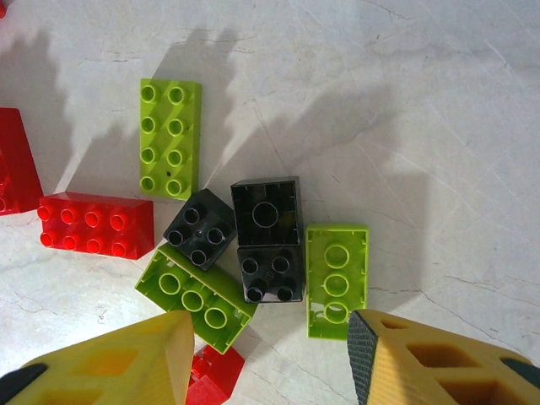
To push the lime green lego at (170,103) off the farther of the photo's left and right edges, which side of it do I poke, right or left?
Left.
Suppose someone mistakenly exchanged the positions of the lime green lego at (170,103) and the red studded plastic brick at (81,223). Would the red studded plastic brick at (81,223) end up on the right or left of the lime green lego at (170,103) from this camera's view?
Right.
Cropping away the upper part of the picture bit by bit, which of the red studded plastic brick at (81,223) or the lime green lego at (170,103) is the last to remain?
The red studded plastic brick.
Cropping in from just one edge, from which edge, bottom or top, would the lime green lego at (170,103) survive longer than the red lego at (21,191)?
Bottom.
